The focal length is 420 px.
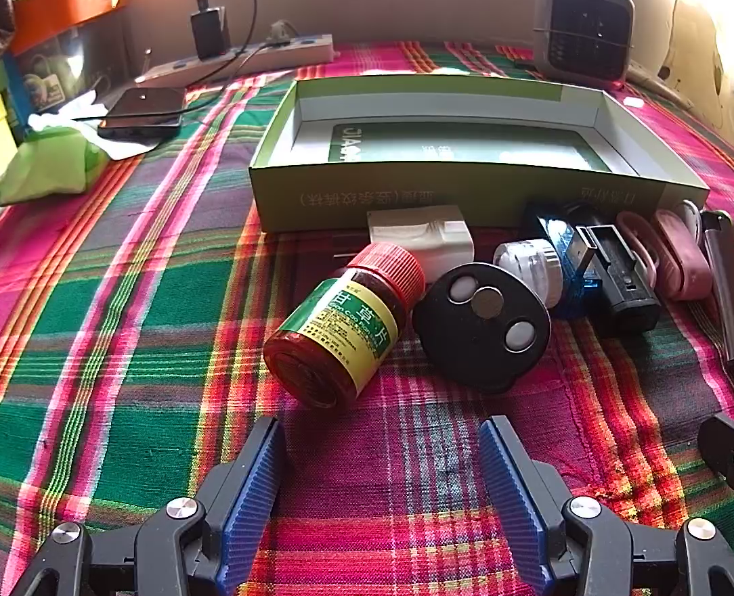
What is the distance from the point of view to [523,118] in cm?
28.9

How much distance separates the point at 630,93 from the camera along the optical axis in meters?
0.41

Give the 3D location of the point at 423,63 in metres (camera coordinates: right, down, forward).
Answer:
(0.064, -0.278, 0.434)

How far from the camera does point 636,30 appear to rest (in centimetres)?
48.3

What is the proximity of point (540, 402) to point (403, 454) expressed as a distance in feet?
0.16

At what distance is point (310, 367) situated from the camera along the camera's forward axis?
0.373ft

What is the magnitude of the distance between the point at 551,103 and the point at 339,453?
0.30m

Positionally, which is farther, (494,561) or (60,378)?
(60,378)

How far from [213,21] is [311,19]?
0.600 feet

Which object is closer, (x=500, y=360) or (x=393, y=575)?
(x=393, y=575)

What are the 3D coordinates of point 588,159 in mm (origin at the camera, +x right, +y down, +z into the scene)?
(152, -98, 249)

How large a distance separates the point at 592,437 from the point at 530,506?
6.0 centimetres

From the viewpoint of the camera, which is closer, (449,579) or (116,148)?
(449,579)

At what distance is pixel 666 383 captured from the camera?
0.418 feet

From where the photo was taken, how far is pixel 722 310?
135mm

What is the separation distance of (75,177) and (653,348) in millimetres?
369

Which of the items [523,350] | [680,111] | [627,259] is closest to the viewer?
[523,350]

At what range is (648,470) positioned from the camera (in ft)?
0.35

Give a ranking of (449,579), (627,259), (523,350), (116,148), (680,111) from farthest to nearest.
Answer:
(680,111) > (116,148) > (627,259) > (523,350) > (449,579)

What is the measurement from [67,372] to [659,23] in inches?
32.64

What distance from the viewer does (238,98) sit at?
14.36 inches

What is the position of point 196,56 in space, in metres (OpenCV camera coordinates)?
(-0.232, -0.330, 0.464)

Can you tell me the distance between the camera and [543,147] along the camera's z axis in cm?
25.7
